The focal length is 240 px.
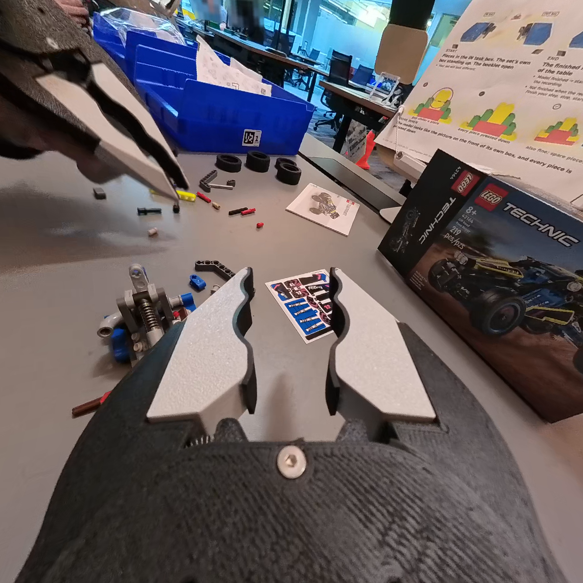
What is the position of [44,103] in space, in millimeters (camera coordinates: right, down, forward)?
(-153, -117, 152)

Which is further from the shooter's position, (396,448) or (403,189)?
(403,189)

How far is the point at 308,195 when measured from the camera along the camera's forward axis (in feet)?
1.423

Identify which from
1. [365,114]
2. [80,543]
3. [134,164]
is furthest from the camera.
[365,114]

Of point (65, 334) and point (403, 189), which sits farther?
point (403, 189)

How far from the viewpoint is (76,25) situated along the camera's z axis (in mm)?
180

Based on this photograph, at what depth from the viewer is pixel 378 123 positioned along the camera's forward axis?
177.4 centimetres

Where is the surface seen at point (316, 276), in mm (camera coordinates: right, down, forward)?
(30, -18, 287)

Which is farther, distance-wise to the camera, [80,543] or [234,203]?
[234,203]

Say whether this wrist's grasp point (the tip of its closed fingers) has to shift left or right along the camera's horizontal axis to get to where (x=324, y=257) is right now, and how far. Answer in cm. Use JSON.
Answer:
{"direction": "right", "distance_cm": 4.3}

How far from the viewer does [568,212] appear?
0.642 ft

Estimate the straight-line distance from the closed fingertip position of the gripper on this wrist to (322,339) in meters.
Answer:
0.097

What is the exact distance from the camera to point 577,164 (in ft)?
0.882

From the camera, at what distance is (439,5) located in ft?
16.272

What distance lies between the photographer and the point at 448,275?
276 mm

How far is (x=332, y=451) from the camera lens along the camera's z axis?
5.1cm

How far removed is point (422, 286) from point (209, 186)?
31.8 centimetres

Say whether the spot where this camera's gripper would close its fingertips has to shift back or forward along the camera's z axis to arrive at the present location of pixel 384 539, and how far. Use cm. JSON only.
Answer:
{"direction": "back", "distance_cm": 11.2}

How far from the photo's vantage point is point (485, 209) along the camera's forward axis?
0.238 metres

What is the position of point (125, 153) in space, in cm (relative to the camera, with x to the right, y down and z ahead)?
(-12.6, -10.5, 18.6)

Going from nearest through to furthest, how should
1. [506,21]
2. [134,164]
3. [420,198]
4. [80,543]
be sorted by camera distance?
1. [80,543]
2. [134,164]
3. [420,198]
4. [506,21]

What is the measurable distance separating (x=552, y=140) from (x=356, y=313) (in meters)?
0.381

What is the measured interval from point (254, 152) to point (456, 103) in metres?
0.325

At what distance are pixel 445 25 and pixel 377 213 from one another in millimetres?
7454

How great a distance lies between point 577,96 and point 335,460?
0.462 m

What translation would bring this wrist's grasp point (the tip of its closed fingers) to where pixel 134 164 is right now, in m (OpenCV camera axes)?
(-0.124, -0.085, 0.040)

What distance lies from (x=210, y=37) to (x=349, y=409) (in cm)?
450.6
